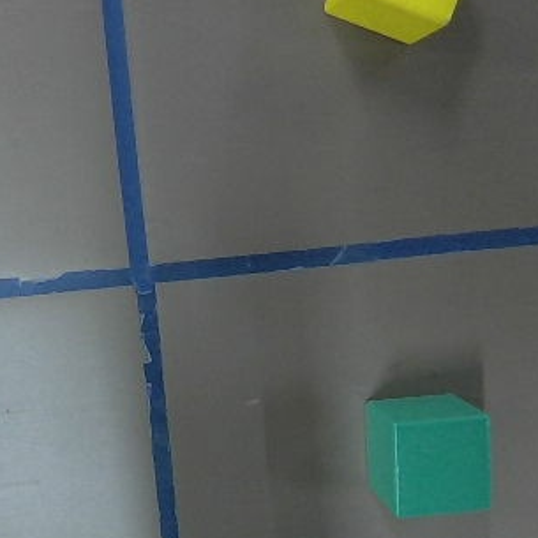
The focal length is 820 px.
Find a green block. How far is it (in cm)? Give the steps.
Location: (427, 455)
Opposite edges: (368, 459), (491, 450)
Span in pixels = √((491 − 368)² + (459 − 450)²) = 123 px
Real span ≈ 6.3 cm
Distance from the camera = focal length × real span / span in pixels = 820 × 6.3 / 123 = 42.0 cm
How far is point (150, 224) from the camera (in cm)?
41.7
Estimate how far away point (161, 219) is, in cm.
41.7
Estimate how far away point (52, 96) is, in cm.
40.1
